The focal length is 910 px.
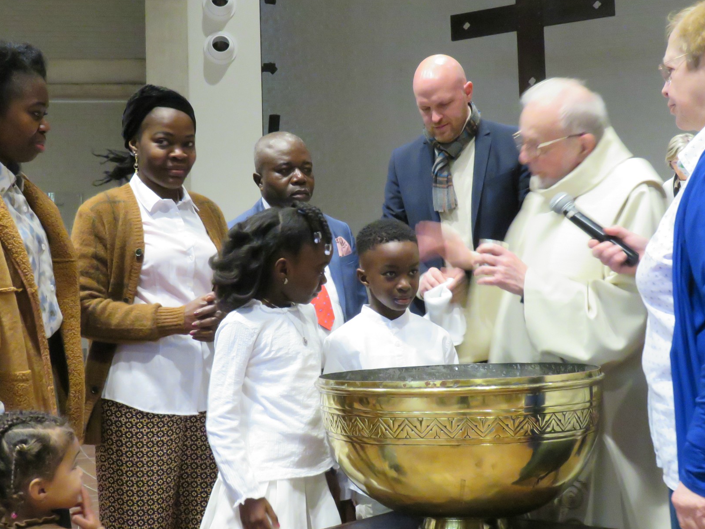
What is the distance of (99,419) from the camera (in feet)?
8.36

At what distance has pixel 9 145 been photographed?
2.10 m

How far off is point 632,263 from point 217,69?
4703 mm

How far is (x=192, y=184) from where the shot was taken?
619 cm

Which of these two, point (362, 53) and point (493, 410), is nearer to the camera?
point (493, 410)

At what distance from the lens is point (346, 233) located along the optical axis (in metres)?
3.17

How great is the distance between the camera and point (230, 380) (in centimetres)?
219

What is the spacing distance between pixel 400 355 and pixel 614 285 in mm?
636

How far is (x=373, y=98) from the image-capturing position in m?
7.74

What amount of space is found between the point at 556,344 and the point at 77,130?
337 inches

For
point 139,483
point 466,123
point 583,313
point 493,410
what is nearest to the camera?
point 493,410

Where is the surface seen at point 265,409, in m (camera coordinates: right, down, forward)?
(-0.21, 0.36, 2.24)

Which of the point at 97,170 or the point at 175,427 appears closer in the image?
the point at 175,427

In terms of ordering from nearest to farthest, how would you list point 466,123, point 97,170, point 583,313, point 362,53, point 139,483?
point 583,313, point 139,483, point 466,123, point 362,53, point 97,170

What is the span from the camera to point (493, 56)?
24.6 feet

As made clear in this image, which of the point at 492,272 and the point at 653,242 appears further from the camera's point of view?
the point at 492,272

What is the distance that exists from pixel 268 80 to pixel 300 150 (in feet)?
13.8

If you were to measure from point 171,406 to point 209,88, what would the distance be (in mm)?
4060

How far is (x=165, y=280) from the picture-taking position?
2665 millimetres

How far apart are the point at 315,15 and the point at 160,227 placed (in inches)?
212

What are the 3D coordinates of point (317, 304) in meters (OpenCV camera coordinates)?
(-0.11, 0.13, 2.85)

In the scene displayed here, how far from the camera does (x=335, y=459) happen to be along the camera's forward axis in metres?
2.09

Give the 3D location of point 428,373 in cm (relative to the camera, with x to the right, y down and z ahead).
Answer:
(18, 27, 221)
